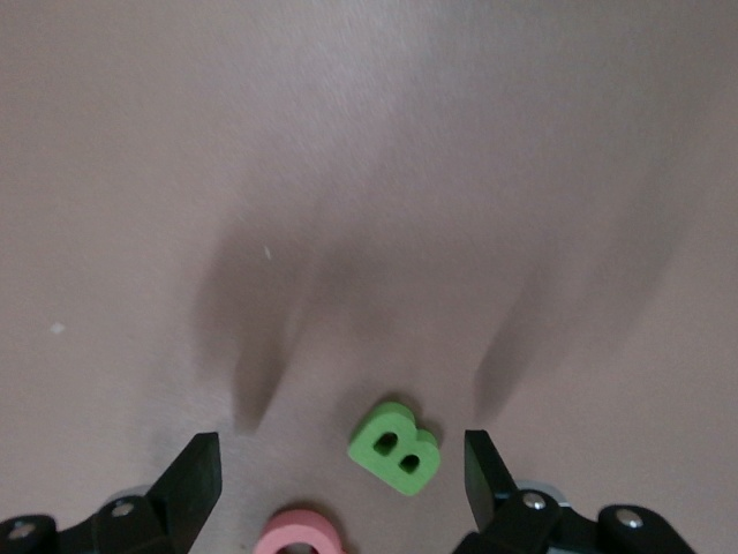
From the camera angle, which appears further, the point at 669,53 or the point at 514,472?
the point at 514,472

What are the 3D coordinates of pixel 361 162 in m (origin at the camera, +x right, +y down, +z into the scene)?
(-0.003, -0.039, 0.148)

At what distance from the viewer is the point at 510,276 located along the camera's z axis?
0.156 m

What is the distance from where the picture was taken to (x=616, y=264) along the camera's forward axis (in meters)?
0.156

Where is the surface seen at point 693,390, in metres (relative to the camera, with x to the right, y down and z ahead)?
(0.120, 0.042, 0.165)

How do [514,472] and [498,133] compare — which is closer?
[498,133]

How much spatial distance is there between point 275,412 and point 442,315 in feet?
0.231

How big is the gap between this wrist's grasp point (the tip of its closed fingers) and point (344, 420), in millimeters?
8

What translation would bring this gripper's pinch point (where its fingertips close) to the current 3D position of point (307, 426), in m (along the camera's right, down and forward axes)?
(-0.013, -0.005, 0.001)

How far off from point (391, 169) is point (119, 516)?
0.121 m

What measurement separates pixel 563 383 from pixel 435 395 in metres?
0.047

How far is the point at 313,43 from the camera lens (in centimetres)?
14.1

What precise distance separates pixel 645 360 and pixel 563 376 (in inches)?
1.21

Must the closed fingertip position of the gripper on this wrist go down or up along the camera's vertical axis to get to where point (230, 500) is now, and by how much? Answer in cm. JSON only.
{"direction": "down", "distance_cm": 2.5}

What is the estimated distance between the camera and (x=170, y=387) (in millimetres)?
161

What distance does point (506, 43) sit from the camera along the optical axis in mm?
142

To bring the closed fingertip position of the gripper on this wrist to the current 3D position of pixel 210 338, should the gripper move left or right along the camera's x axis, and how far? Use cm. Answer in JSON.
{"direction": "left", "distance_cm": 4.6}

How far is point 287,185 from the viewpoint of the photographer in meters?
0.149

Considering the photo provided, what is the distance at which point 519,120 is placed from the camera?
0.146m

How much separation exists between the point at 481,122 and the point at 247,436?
138 millimetres

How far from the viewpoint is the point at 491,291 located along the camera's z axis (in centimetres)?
15.6

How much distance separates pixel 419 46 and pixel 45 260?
144mm

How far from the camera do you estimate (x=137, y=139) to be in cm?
14.5

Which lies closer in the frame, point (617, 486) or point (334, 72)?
point (334, 72)

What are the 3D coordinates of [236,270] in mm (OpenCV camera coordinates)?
(-46, -3, 153)
